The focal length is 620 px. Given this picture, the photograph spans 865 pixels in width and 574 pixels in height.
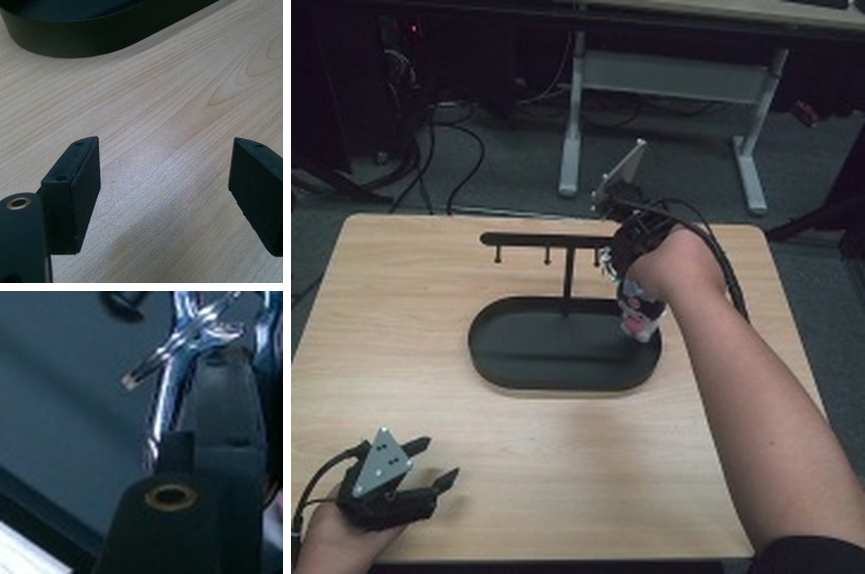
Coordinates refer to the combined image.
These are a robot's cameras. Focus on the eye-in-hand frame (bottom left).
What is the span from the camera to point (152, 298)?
0.282 metres

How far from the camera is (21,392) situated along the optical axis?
0.287 m

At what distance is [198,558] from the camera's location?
63 millimetres

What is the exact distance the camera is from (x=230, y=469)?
80mm

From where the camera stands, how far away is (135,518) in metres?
0.070

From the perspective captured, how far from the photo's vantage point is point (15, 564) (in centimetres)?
29.3

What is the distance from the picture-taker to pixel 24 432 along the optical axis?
0.947ft

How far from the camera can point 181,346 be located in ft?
0.408

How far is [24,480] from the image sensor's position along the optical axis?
0.953ft

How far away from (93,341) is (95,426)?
0.039 m

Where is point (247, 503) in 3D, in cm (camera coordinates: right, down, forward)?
(1.4, 0.9, 8.0)

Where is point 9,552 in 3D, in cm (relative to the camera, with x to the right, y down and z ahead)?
(-5.8, 5.3, 29.3)

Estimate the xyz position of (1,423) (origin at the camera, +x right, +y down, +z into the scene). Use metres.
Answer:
(-0.062, -0.004, 0.289)
